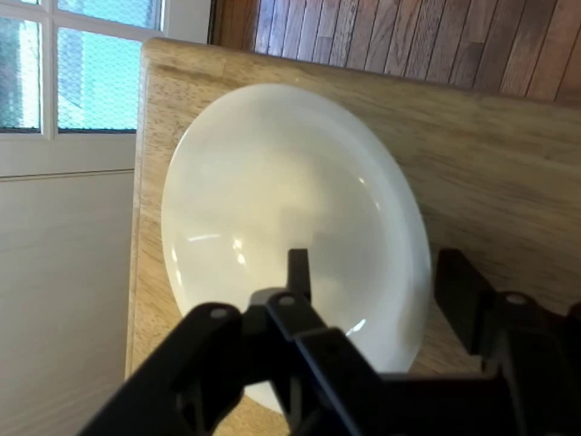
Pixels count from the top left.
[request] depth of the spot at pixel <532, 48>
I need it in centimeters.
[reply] 88.4
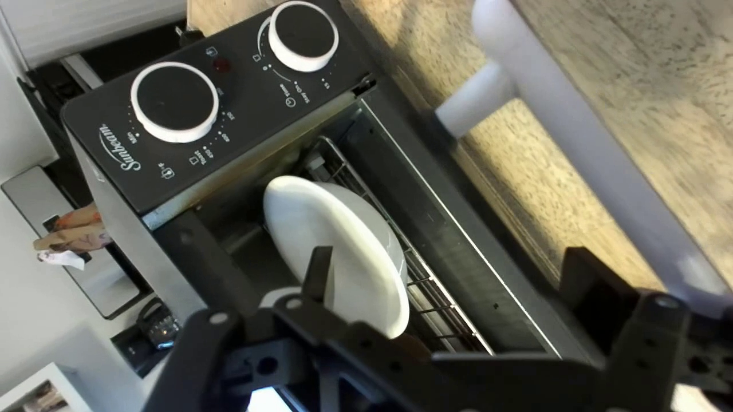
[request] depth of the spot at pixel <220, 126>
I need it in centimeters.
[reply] 24.5
